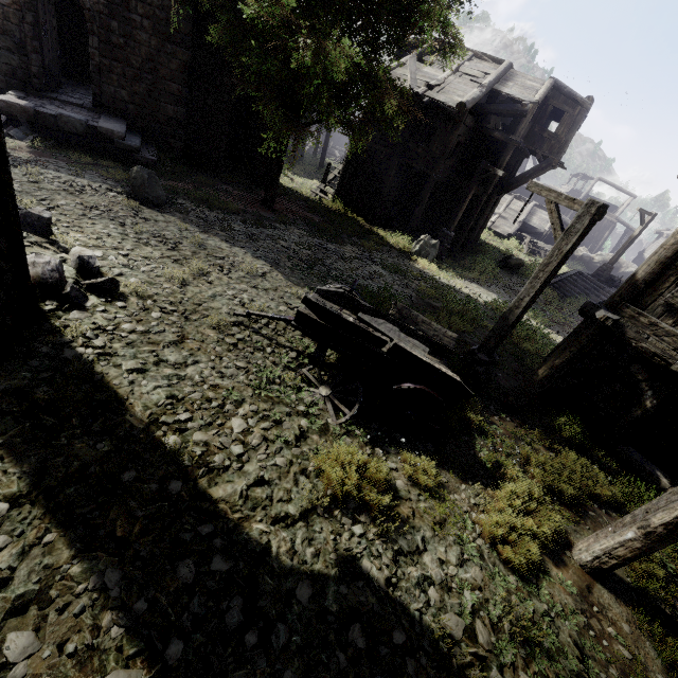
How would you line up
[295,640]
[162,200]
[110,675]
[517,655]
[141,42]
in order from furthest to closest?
[141,42] → [162,200] → [517,655] → [295,640] → [110,675]

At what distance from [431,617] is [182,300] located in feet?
19.6

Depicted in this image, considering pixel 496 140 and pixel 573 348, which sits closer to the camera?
pixel 573 348

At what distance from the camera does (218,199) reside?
1249cm

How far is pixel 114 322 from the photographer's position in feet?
16.7

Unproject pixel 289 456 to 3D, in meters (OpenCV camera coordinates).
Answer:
(-0.62, 1.48, 4.29)

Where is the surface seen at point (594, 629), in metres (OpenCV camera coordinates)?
(3.02, 3.43, 4.00)

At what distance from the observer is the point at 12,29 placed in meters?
11.6

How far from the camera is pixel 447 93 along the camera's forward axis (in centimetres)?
1659

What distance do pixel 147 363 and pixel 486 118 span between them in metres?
20.6

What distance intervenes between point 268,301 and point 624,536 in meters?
7.05

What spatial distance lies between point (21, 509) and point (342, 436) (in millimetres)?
3376

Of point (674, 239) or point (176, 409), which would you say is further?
point (674, 239)

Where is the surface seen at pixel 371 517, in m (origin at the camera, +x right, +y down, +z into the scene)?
(0.38, 2.11, 4.01)

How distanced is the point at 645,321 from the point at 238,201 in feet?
44.5

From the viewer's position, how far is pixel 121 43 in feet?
41.8

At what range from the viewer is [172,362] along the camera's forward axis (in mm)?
4816

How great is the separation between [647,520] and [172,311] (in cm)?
744

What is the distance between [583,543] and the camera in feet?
15.8

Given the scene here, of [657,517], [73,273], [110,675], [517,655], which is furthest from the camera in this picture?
[73,273]

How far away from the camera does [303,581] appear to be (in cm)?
313

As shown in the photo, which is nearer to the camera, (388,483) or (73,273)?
(388,483)

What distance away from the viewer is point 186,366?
4.91m
